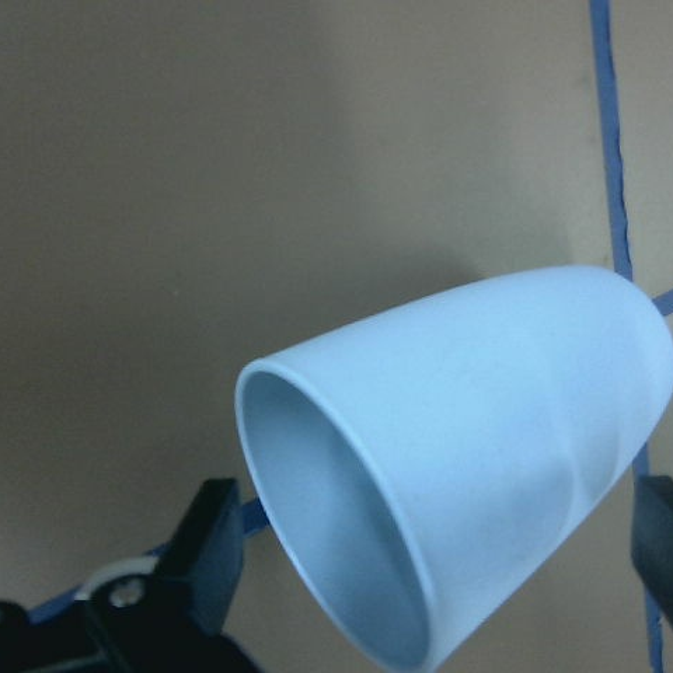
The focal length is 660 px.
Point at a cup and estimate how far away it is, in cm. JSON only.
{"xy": [431, 442], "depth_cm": 12.5}
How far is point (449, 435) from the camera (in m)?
0.127
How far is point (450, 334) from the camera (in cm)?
14.7
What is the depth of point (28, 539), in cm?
15.6
